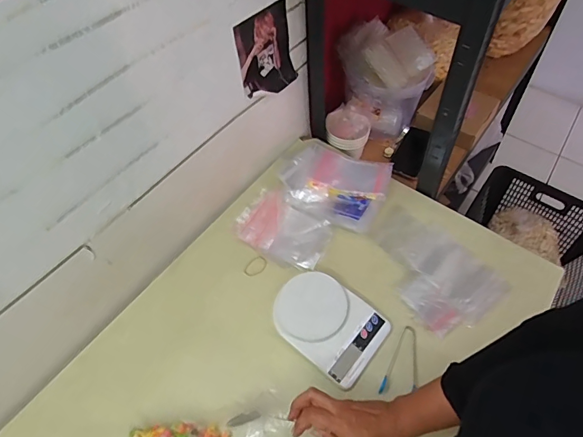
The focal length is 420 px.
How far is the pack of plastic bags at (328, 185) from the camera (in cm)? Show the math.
Opposite edges: (282, 168), (383, 201)
Actual span: about 21.4 cm
Span in the image = sqrt((383 - 282)^2 + (201 - 168)^2) = 106 px
Depth = focal length * actual span / span in the image = 420 * 21.4 / 106 = 84.8 cm
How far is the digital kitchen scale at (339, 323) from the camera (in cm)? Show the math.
Opposite edges: (283, 285), (371, 360)
Actual span: about 18.9 cm
Span in the image = sqrt((371 - 283)^2 + (360 - 285)^2) = 116 px
Depth = focal length * actual span / span in the image = 420 * 18.9 / 116 = 68.4 cm
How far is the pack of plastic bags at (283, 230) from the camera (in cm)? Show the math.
Opposite edges: (245, 208), (322, 255)
Actual span: about 16.7 cm
Span in the image = sqrt((322 - 245)^2 + (255 - 208)^2) = 90 px
Depth = focal length * actual span / span in the image = 420 * 16.7 / 90 = 77.9 cm
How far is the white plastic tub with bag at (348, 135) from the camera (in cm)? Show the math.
Opposite edges: (348, 104), (348, 155)
Actual span: about 12.2 cm
Span in the image = 155 - 104 = 51 px
Depth = focal length * actual span / span in the image = 420 * 12.2 / 51 = 100.5 cm
